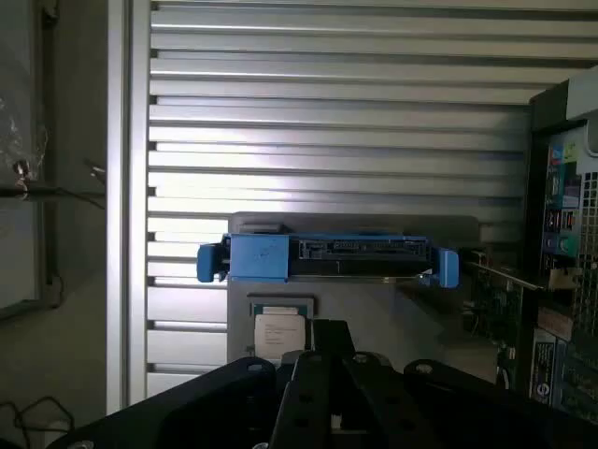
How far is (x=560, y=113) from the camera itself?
26.4 cm

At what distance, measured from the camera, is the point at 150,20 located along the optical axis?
0.319 meters

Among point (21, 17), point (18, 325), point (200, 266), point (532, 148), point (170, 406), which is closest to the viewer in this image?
point (170, 406)

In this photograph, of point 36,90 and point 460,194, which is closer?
point 460,194

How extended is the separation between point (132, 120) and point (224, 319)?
0.194m

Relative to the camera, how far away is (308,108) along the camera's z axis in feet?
1.046

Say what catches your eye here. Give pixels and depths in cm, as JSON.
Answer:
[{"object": "hard drive", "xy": [327, 257], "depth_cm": 16.8}]

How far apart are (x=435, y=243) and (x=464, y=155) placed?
0.263ft

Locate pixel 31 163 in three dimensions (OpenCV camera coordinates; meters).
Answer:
(-0.739, -0.182, 1.006)

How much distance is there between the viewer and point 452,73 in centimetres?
31.4

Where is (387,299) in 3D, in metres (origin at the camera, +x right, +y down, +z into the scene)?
(0.077, 0.061, 0.317)

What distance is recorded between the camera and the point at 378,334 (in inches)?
12.52

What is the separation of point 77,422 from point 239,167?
1.291 meters

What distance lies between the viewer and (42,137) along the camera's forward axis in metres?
1.043

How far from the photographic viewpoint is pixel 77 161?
43.58 inches

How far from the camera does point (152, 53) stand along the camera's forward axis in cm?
32.0

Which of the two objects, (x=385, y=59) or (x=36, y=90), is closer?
(x=385, y=59)

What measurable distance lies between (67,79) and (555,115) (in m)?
1.268
